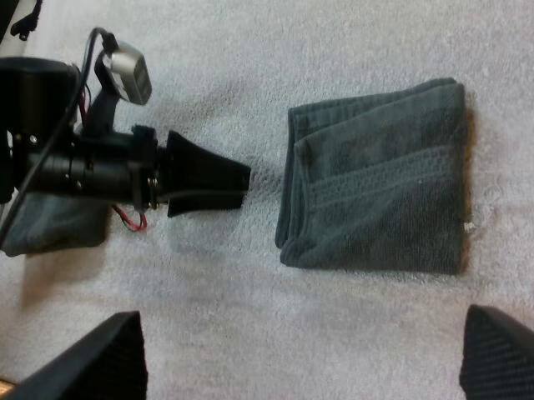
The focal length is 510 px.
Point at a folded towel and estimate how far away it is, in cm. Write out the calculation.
Position in the image: (380, 178)
Endpoints: (285, 169), (466, 176)
Span in pixels = √((466 - 285)² + (176 - 169)²) = 181 px
Real span ≈ 15.4 cm
Depth = focal length × real span / span in pixels = 510 × 15.4 / 181 = 43.4 cm
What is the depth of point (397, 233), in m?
0.381
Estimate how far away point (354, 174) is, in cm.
41.7
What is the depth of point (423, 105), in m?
0.400
